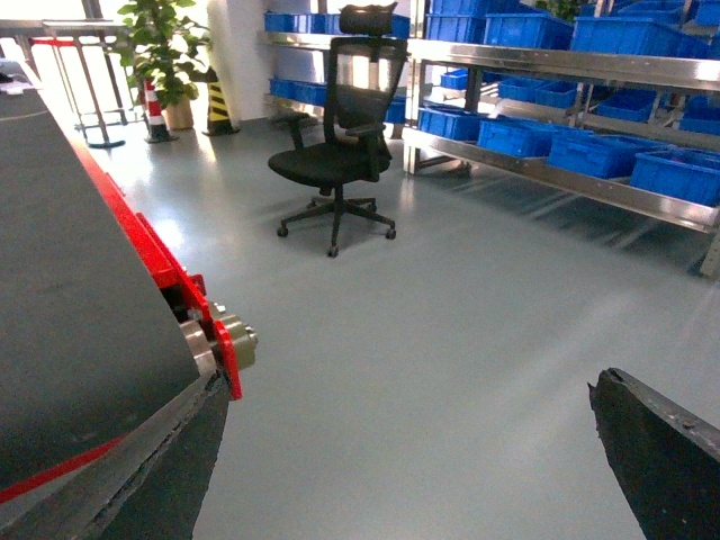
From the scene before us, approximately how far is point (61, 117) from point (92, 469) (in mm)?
1458

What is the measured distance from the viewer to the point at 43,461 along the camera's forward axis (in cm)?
39.9

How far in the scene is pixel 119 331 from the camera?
0.469m

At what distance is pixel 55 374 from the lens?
16.24 inches

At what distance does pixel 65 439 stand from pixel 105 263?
261 millimetres

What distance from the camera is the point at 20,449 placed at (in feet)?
1.253

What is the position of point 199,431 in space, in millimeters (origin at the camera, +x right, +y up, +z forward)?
(-32, -29, 85)

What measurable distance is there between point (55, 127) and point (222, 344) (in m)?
1.129

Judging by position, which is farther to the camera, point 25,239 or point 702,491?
point 25,239

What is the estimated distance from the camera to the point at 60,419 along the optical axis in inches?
15.64

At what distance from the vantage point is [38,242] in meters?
0.645

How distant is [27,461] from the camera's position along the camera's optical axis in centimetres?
38.8

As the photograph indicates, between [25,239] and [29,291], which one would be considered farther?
[25,239]

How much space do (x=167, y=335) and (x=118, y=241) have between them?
10.06 inches

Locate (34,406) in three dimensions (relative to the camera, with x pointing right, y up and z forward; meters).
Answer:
(-0.289, -0.111, 0.392)

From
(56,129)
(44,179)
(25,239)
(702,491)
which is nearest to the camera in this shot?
(702,491)

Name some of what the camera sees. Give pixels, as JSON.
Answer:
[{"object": "smooth grey floor", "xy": [450, 316]}]

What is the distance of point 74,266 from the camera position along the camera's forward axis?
58.4 centimetres
